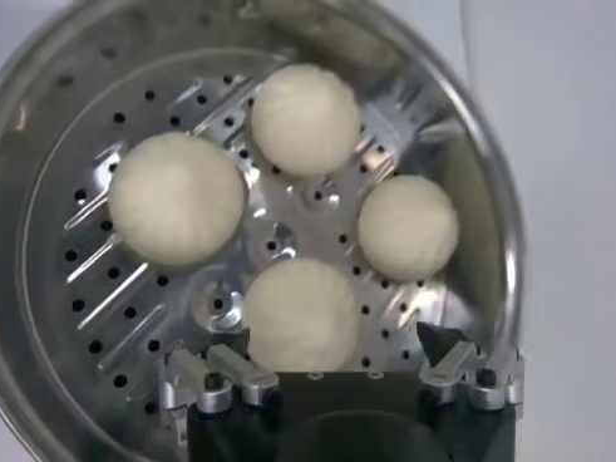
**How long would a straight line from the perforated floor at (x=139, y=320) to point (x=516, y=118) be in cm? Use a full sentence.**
The vector from the perforated floor at (x=139, y=320) to point (x=516, y=118) has a length of 48.7 centimeters.

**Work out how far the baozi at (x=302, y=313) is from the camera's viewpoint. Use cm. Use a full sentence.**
Along the camera's viewing axis, the baozi at (x=302, y=313) is 24.5 centimeters out.

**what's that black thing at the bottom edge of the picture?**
it looks like the robot's gripper, with a black body and silvery metal joints.

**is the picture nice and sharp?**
no, it's fairly soft and blurry, without much fine detail.

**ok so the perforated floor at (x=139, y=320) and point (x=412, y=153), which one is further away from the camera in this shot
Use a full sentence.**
Between the perforated floor at (x=139, y=320) and point (x=412, y=153), the more distant from the lens is point (x=412, y=153).

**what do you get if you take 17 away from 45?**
45 minus 17 is 28.

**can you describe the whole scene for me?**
a camera looks down into a round, shiny metal steamer with holes in its base, where four pale, round buns are sitting. a black and silver gripper reaches in from the bottom, and the surface around the steamer is plain and whitish.

